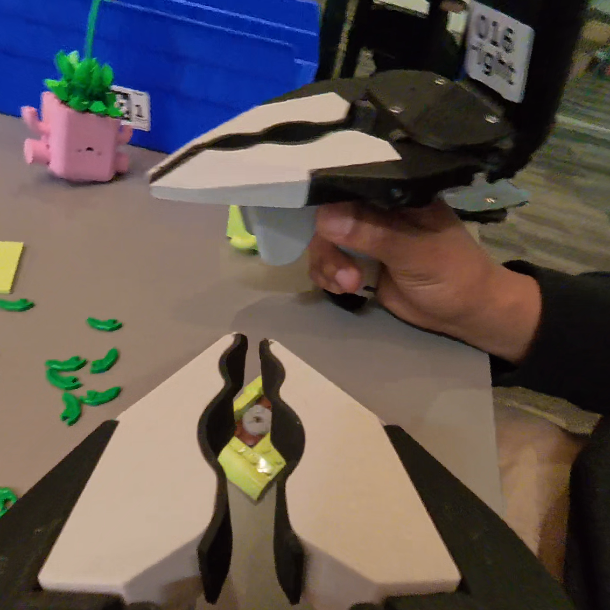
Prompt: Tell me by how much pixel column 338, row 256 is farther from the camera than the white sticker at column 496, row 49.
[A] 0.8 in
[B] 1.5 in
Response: [B] 1.5 in

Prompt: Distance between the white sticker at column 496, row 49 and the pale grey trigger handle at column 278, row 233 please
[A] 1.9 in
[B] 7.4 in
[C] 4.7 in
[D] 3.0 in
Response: [C] 4.7 in

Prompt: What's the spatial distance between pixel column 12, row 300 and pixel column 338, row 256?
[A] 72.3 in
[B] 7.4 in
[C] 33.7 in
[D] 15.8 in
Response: [B] 7.4 in

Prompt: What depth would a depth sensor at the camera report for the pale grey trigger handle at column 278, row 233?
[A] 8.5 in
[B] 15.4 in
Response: [A] 8.5 in

